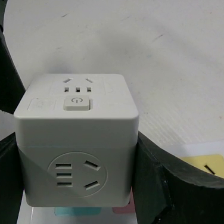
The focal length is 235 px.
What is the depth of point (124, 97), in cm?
12.0
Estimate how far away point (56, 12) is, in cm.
39.1
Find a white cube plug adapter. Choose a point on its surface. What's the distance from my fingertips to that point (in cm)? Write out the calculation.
Where the fingertips would meet: pixel (78, 132), depth: about 14.9 cm
White cube plug adapter: pixel (75, 140), depth: about 10.7 cm
Ahead = object depth - fingertip depth = 10.7 - 14.9 = -4.2 cm
Right of the fingertips: about 0.0 cm
Down from the fingertips: about -0.2 cm
Total distance = sqrt(ahead^2 + right^2 + down^2) = sqrt((-4.2)^2 + 0.0^2 + (-0.2)^2) = 4.2 cm
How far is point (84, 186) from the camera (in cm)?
11.8
